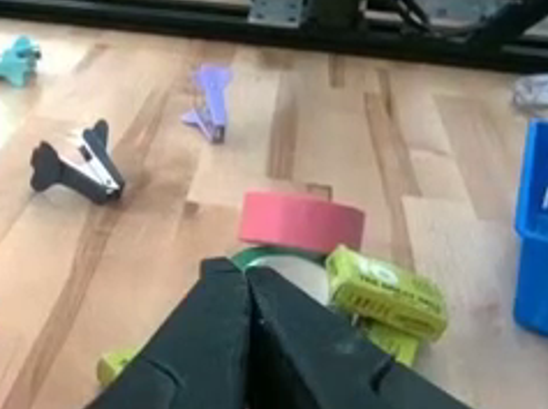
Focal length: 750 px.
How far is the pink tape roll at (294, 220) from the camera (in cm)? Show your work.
Actual size ~ 5.9 cm
Edge pixels: (241, 214), (362, 231)
Apparent size = sqrt((362 - 241)**2 + (231 - 214)**2) = 122 px
Distance from the camera = focal length * actual size / apparent size = 750 * 5.9 / 122 = 36.3 cm
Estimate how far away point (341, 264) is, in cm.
32.3
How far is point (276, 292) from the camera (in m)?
0.095
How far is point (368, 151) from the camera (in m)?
0.539
